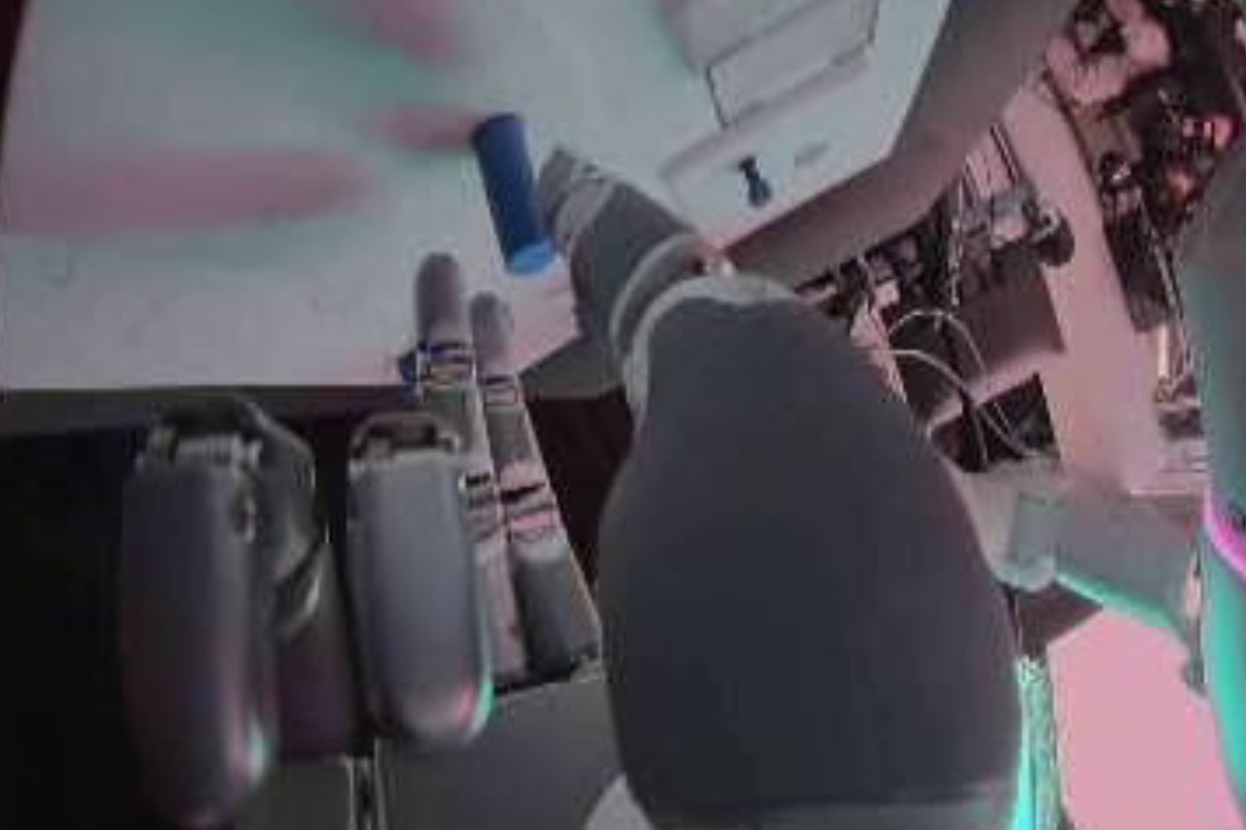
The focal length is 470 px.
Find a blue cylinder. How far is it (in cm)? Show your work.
Position in the image: (502, 141)
Endpoints: (493, 116), (530, 269)
Size in the image = √((530 − 493)² + (269 − 116)²) = 157 px
Actual size ≈ 4.1 cm
Distance = focal length × actual size / size in the image = 470 × 4.1 / 157 = 12.3 cm
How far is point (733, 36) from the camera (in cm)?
12.9
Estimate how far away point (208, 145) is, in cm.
9.0
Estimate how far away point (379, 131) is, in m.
0.12
